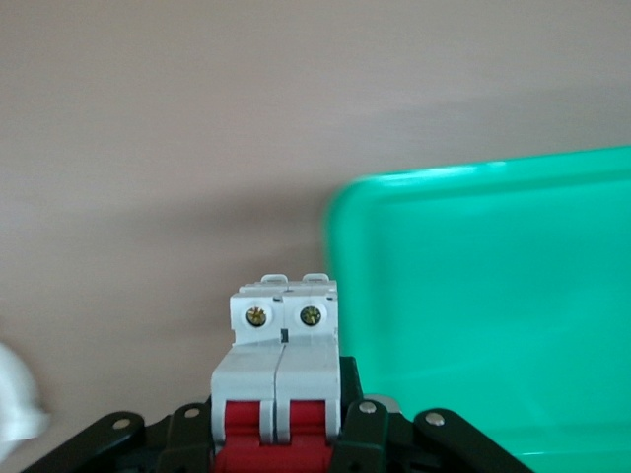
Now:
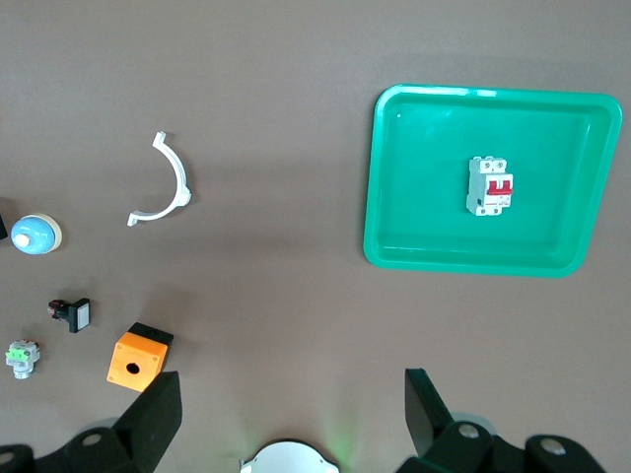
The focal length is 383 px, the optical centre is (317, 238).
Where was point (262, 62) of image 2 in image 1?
[119, 174]
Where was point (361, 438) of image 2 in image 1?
out of view
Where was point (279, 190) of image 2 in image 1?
[192, 386]
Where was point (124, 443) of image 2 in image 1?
on the gripper
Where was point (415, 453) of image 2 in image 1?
on the gripper
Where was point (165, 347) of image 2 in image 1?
out of view
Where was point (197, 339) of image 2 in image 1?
out of view
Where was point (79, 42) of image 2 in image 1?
out of view
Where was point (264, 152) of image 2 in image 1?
[153, 325]
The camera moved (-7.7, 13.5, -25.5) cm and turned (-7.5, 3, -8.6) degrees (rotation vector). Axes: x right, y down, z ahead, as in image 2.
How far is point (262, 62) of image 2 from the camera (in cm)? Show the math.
Same point in image 1: (119, 174)
Lens distortion: small
Without the rotation = (119, 174) rotated by (7.5, -3, 8.6) degrees = (102, 86)
Parallax in x = 102 - 262 = -160 px
Pixels from centre = 102 - 317 = -215 px
Depth = (focal length * move right - pixels from centre * move ahead) / parallax = (383 * (-7.7) - (-215) * (-25.5)) / (-160) = (-2949.1 - 5482.5) / (-160) = -8431.6 / (-160) = 52.7 cm
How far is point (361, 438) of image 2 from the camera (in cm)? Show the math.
Same point in image 1: out of view, so can't triangulate
Depth by eye ~ 71.1 cm
